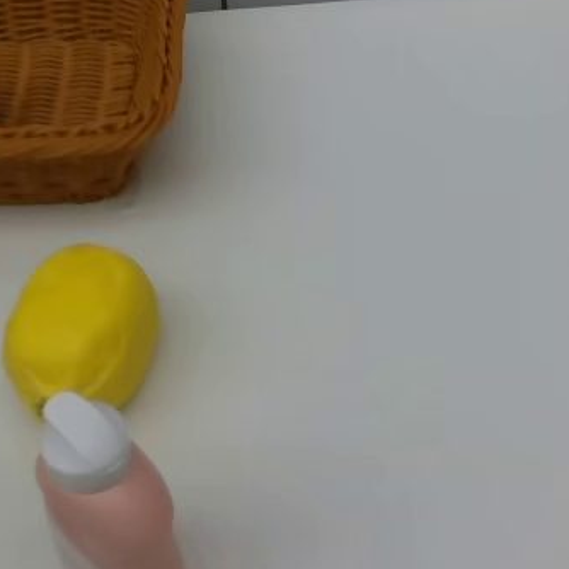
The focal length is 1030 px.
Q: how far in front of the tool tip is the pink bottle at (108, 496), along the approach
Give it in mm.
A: 180 mm.
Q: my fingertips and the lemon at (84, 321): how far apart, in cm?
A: 32.6 cm.
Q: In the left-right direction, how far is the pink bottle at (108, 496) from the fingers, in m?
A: 0.036 m left.
